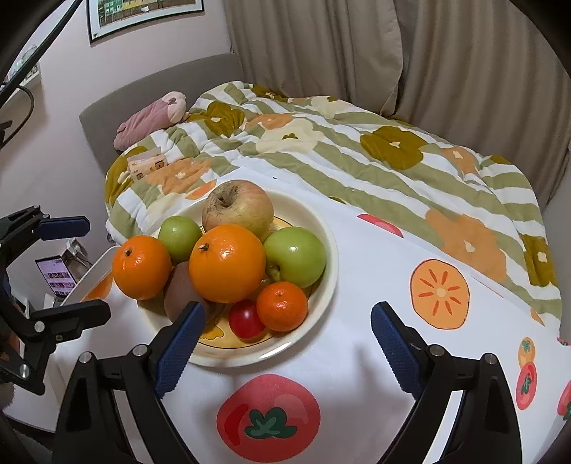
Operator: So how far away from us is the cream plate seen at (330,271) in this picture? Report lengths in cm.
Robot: 17.3 centimeters.
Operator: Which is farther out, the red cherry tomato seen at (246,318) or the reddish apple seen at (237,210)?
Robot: The reddish apple.
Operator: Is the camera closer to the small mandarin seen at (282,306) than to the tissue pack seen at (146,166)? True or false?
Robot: True.
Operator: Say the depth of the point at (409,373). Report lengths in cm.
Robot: 6.3 centimeters.
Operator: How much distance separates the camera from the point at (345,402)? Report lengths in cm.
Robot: 13.4 centimeters.
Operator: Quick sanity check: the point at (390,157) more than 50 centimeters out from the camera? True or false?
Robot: True.
